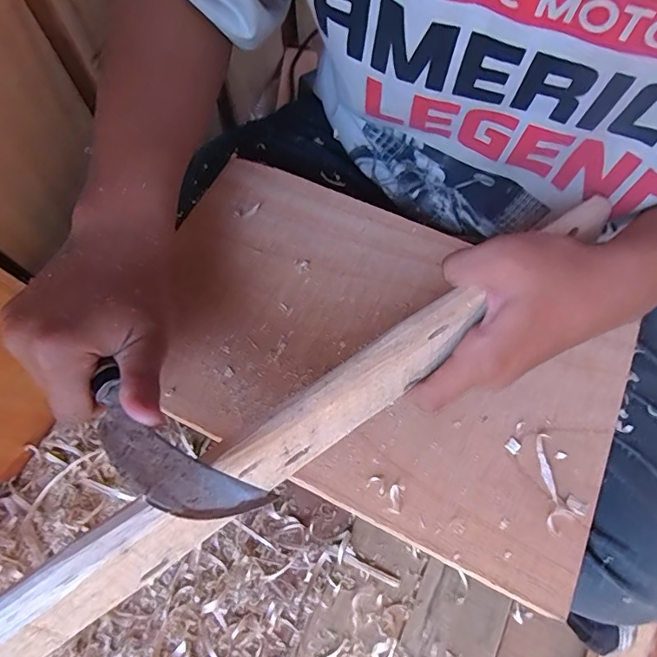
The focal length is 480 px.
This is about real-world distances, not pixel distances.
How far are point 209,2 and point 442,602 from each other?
547 mm

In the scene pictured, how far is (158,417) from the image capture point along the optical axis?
0.728 feet

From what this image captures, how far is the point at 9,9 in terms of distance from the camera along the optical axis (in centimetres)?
30.7

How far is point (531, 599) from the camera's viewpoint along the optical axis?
0.261 m

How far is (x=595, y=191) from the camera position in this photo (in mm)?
314

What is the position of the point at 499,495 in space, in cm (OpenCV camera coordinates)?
(10.1, 9.8, 28.3)

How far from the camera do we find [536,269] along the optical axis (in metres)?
0.247

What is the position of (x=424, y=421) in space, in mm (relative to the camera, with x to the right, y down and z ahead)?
(60, 58, 302)

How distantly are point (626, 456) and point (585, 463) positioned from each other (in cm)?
4.1

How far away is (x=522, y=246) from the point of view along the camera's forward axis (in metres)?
0.250

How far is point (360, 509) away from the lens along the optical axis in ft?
0.924

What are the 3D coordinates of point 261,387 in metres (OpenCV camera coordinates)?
(-0.043, 0.038, 0.314)

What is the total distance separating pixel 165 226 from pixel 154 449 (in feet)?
0.455

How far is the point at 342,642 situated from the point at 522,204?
1.413 ft

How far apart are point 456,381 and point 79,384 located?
0.194m

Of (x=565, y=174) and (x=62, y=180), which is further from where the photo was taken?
(x=62, y=180)

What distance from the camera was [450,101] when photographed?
29.8cm

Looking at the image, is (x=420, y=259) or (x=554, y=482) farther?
(x=420, y=259)

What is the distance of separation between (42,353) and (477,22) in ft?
0.877

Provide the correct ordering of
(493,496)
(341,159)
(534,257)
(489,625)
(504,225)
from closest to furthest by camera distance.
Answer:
(534,257) < (493,496) < (504,225) < (341,159) < (489,625)

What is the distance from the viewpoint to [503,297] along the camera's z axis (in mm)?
255

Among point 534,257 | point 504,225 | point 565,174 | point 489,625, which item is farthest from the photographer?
point 489,625
